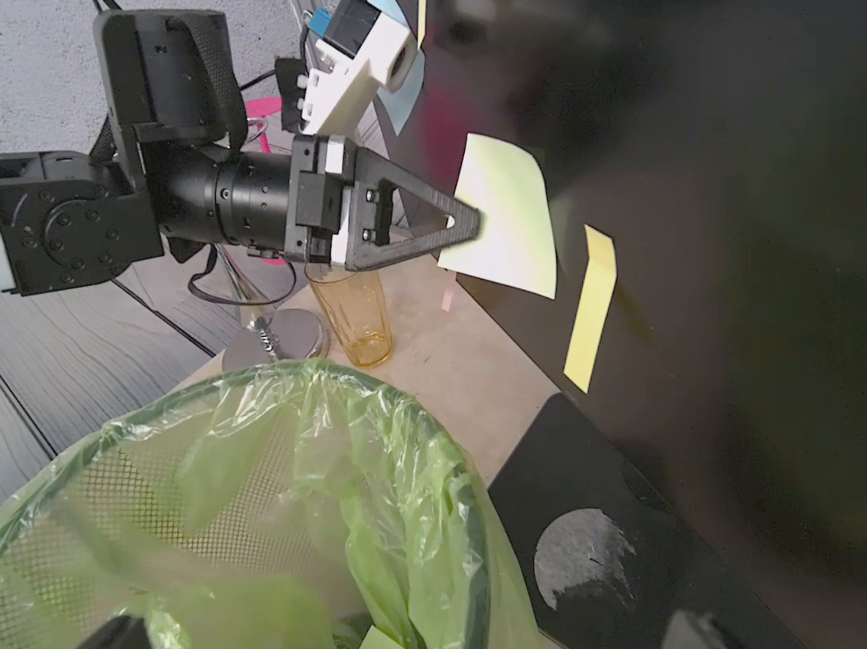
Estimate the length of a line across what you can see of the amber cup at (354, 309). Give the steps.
True size ≈ 7.3 cm
Edges: (328, 322), (385, 295)
Size in pixels = √((385 - 328)² + (322 - 295)²) = 63 px
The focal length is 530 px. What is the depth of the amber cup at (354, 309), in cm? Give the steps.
Depth = focal length × true size / size in pixels = 530 × 7.3 / 63 = 61.4 cm
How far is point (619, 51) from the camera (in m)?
0.175
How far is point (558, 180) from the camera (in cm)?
24.1
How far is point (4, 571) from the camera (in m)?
0.241
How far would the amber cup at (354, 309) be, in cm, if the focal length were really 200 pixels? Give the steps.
Depth = focal length × true size / size in pixels = 200 × 7.3 / 63 = 23.2 cm
